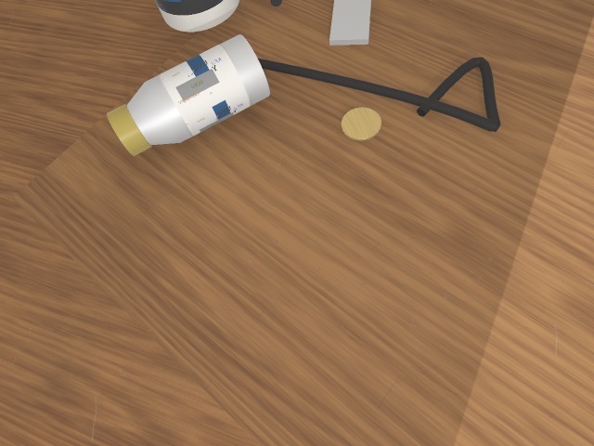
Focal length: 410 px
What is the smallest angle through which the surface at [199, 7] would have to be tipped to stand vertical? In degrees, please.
0

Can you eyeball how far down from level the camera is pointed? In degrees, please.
63

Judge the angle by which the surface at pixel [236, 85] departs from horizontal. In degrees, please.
62

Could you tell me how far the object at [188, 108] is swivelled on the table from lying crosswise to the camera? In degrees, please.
29

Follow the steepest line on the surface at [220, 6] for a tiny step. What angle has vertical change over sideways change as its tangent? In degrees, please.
90

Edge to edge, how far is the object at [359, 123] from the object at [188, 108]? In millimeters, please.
51

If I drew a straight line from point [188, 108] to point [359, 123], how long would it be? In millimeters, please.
107

